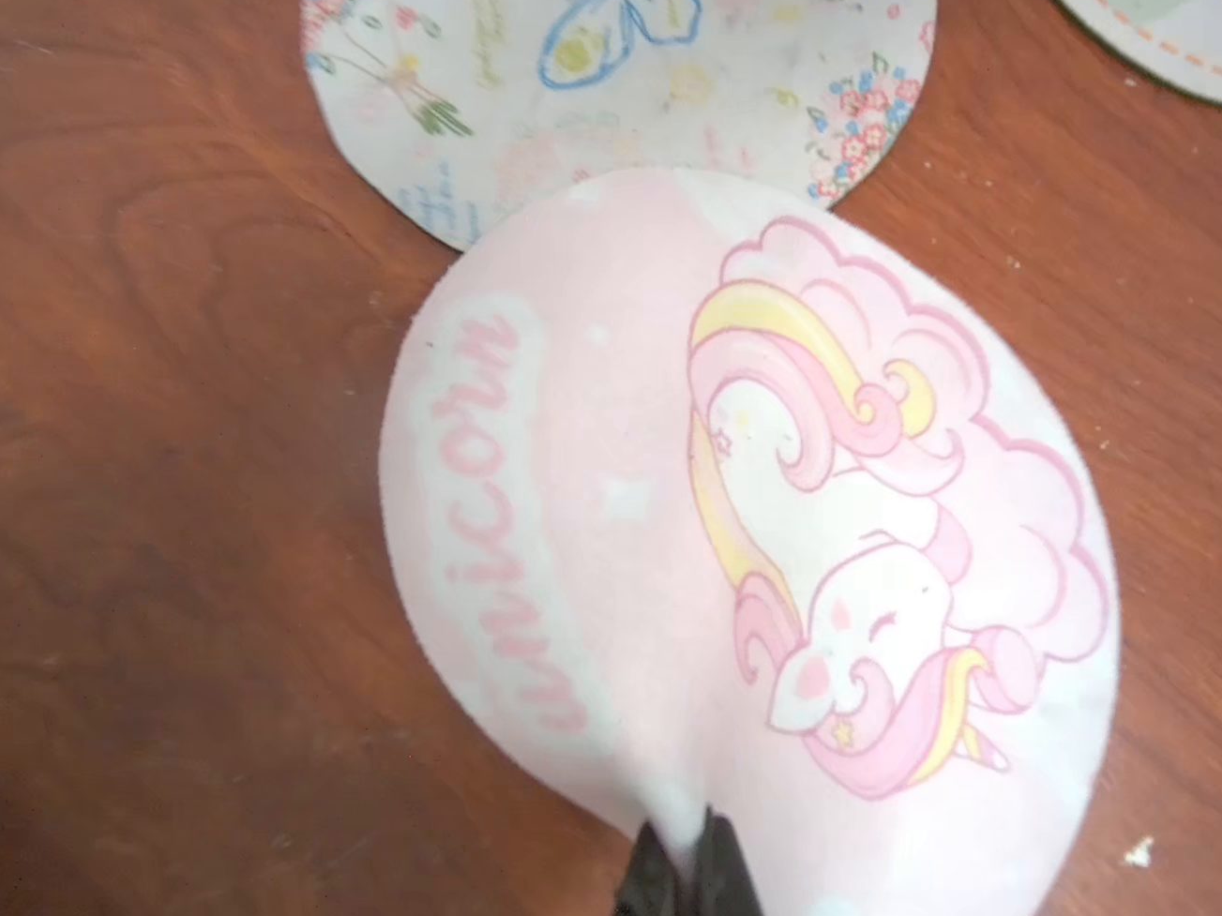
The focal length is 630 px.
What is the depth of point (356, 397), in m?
0.165
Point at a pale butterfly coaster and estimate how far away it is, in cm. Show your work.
Location: (531, 50)
Edges: (309, 74), (925, 74)
Span in the image = 925 - 309 = 616 px
Physical span: about 17.5 cm
Distance = focal length * physical span / span in the image = 630 * 17.5 / 616 = 17.9 cm
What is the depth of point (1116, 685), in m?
0.153
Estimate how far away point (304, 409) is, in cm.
16.4
